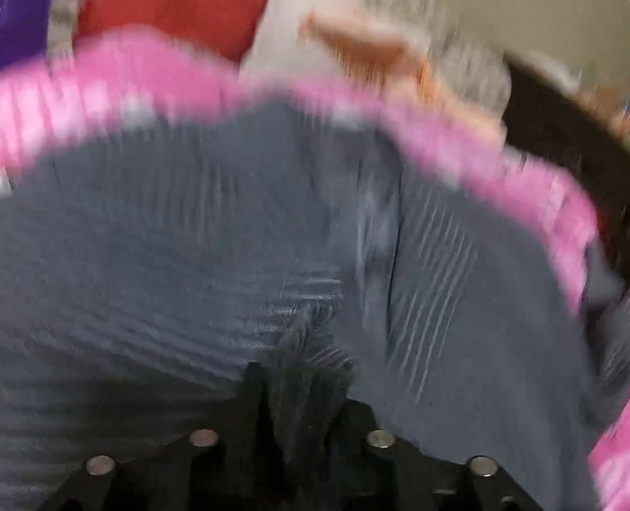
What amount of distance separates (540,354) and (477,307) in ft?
0.25

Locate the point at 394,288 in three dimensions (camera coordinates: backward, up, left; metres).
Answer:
(-0.199, -0.019, -0.047)

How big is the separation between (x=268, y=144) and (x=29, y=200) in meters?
0.14

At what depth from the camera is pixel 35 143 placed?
154 mm

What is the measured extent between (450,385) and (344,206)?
0.407 ft

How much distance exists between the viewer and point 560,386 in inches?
8.30

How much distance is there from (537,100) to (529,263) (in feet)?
3.49

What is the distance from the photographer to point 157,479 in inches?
2.25

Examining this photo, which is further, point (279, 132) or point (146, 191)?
point (279, 132)

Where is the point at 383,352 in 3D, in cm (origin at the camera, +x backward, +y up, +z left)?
(-17.3, -5.1, -3.7)

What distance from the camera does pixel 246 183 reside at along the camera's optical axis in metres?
0.18

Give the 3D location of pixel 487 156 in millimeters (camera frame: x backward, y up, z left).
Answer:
(-411, 141, -236)

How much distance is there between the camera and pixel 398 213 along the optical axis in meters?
0.22

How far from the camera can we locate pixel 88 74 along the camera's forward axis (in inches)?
7.22

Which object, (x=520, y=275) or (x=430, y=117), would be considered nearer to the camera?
(x=520, y=275)

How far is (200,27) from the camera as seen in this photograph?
534 millimetres

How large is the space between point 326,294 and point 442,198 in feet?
0.41

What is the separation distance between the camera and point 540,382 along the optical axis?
0.674 ft

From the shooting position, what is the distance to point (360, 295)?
186mm

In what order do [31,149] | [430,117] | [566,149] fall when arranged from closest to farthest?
[31,149] → [430,117] → [566,149]

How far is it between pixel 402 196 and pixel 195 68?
0.650 ft

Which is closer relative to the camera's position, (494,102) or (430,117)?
(430,117)

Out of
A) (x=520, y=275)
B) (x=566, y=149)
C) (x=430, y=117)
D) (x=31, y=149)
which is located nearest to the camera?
(x=31, y=149)
